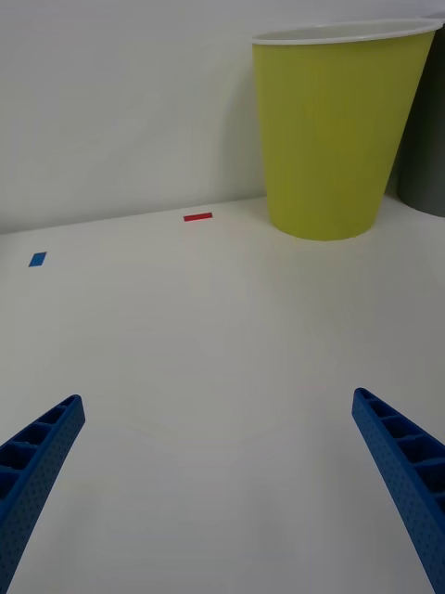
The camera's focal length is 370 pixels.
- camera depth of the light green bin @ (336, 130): 39.0cm
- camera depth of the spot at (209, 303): 40.5cm
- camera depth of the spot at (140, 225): 57.9cm
